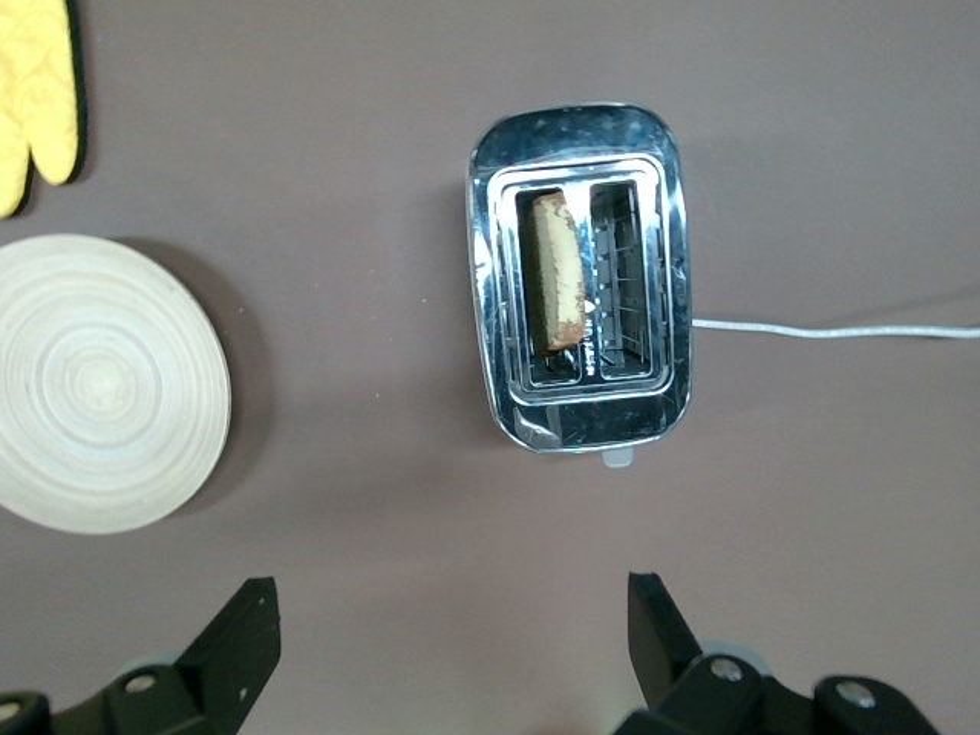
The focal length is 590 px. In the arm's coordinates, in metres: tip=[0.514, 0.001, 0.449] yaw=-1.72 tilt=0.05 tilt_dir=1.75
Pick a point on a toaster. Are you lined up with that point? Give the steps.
Toaster: pixel (581, 276)
Going straight down, the gripper lands at: (491, 402)
Offset right in the picture ≈ 0.060 m
Offset up in the picture ≈ 0.090 m
Picture right, in the arm's axes = (cos(yaw), sin(yaw)) = (cos(-1.72), sin(-1.72)) = (-0.149, -0.989)
Picture up, in the arm's axes = (-sin(yaw), cos(yaw)) = (0.989, -0.149)
Move = offset right × picture right + offset up × picture up = 0.060 × (-0.149, -0.989) + 0.090 × (0.989, -0.149) = (0.080, -0.073) m
Target = tip + move = (0.514, 0.001) + (0.080, -0.073) = (0.594, -0.072) m
Length of the move = √(0.080² + (-0.073)²) = 0.108 m
Lined up (within 0.02 m)? 0.108 ≥ 0.02, so no
